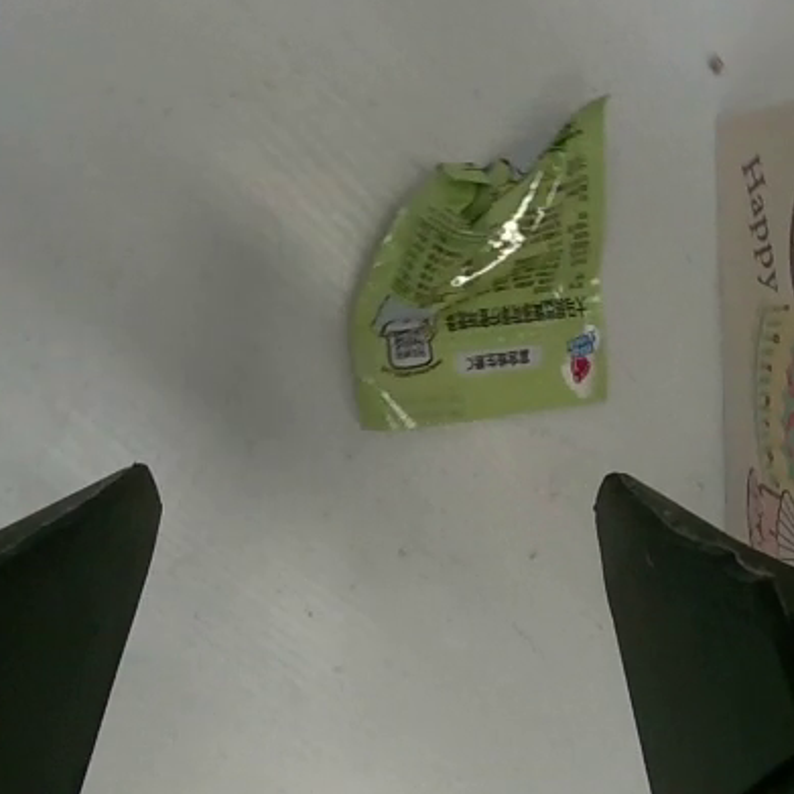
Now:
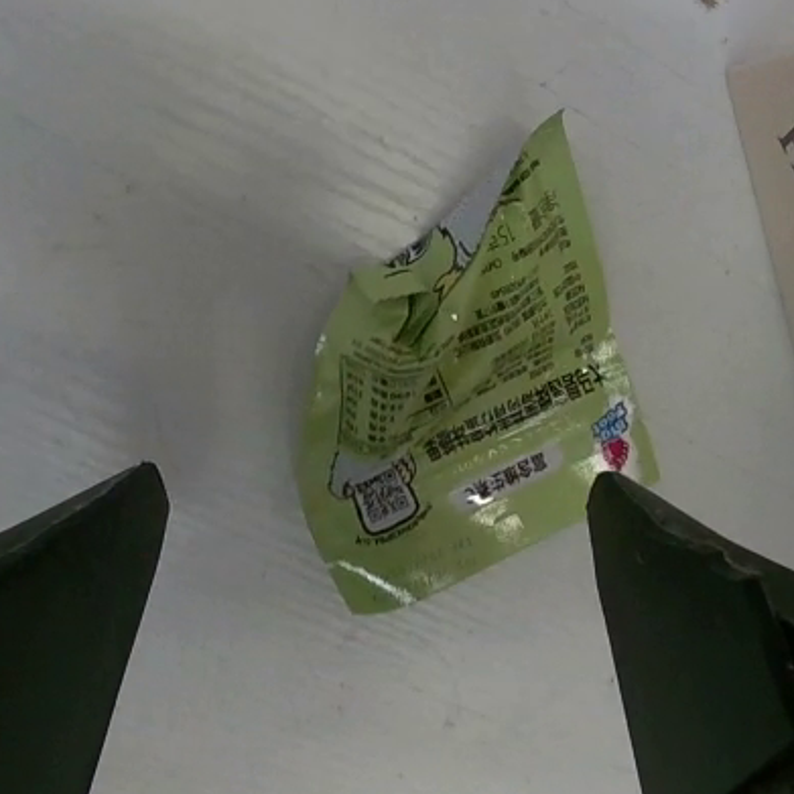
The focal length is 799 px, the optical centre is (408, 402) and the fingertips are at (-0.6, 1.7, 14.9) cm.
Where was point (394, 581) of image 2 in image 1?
[402, 407]
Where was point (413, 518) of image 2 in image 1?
[426, 366]
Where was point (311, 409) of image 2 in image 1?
[381, 256]
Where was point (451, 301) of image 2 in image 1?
[501, 204]
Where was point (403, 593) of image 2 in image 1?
[407, 418]
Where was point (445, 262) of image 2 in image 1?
[503, 177]
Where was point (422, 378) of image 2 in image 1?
[469, 249]
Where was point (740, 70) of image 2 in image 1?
[726, 117]
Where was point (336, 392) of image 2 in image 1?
[402, 247]
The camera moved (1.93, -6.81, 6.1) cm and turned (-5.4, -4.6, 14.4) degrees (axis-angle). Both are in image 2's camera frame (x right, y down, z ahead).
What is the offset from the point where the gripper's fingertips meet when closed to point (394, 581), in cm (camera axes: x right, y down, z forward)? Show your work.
In image 1: (402, 407)
Lens distortion: small
Corrected for the turn = (402, 407) rotated by (5.4, 4.6, -14.4) degrees = (458, 325)
Shift in y = 325 - 581 = -256 px
Pixels from centre = 325 - 402 = -77 px
Depth = (focal length · move down - pixels from centre · move ahead) / shift = (799 · (-6.81) - (-77) · 6.1) / (-256) = (-5441.19 - (-469.7)) / (-256) = -4971.49 / (-256) = 19.4 cm
Right of the camera = (x - centre x) · depth / focal length = (394 - 408) · 19.4 / 799 = -0.3 cm
Down from the camera = (y - centre y) · depth / focal length = (581 - 402) · 19.4 / 799 = 4.3 cm
From the fingertips = (right, down, depth) - fingertips = (-0.3, 4.3, 19.4) - (-0.6, 1.7, 14.9) = (0.3, 2.6, 4.5) cm
Between the fingers? no
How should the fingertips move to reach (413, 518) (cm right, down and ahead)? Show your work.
In image 1: (426, 366)
Lens distortion: small
Corrected for the turn = (426, 366) rotated by (5.4, 4.6, -14.4) degrees = (471, 279)
Shift in y = 279 - 518 = -239 px
Pixels from centre = 279 - 402 = -123 px
Depth = (focal length · move down - pixels from centre · move ahead) / shift = (799 · (-6.81) - (-123) · 6.1) / (-239) = (-5441.19 - (-750.3)) / (-239) = -4690.89 / (-239) = 19.6 cm
Right of the camera = (x - centre x) · depth / focal length = (413 - 408) · 19.6 / 799 = 0.1 cm
Down from the camera = (y - centre y) · depth / focal length = (518 - 402) · 19.6 / 799 = 2.8 cm
From the fingertips = (right, down, depth) - fingertips = (0.1, 2.8, 19.6) - (-0.6, 1.7, 14.9) = (0.7, 1.1, 4.7) cm
Between the fingers? no
